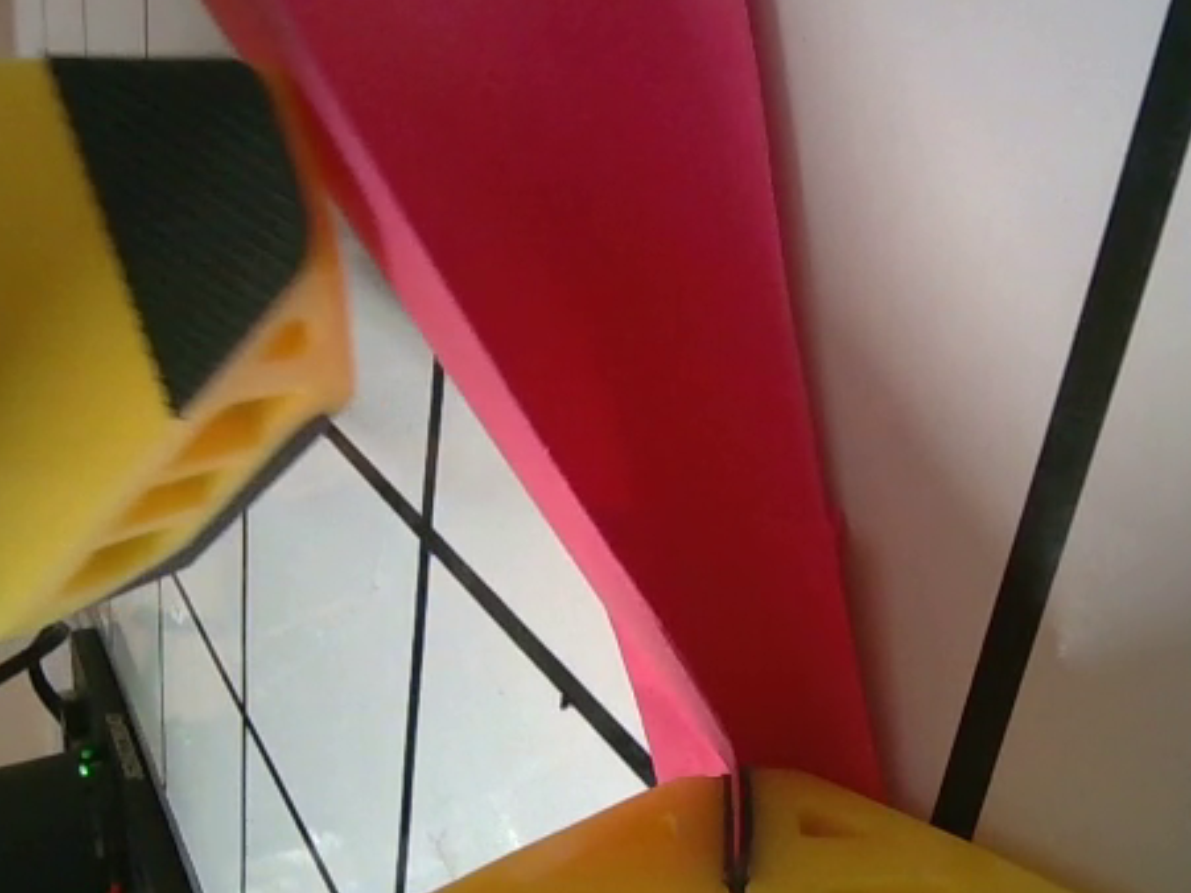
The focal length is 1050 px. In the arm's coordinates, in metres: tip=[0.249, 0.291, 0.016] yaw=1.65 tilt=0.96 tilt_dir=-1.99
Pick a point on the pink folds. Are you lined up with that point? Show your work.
Pink folds: at (587, 202)
Spot straight below the gripper: (802, 812)
Error right in the image: about -0.006 m
Error up in the image: about 0.056 m
Image right, in the arm's axes = (cos(yaw), sin(yaw)) = (cos(1.65), sin(1.65)) = (-0.079, 0.997)
Image up, in the arm's axes = (-sin(yaw), cos(yaw)) = (-0.997, -0.079)
Move = error right * image right + error up * image up = -0.006 * (-0.079, 0.997) + 0.056 * (-0.997, -0.079) = (-0.055, -0.010) m
Target = tip + move = (0.249, 0.291) + (-0.055, -0.010) = (0.194, 0.281) m
Length of the move = sqrt((-0.055)^2 + (-0.010)^2) = 0.056 m
Lined up (within 0.02 m)? 0.056 >= 0.02, so no
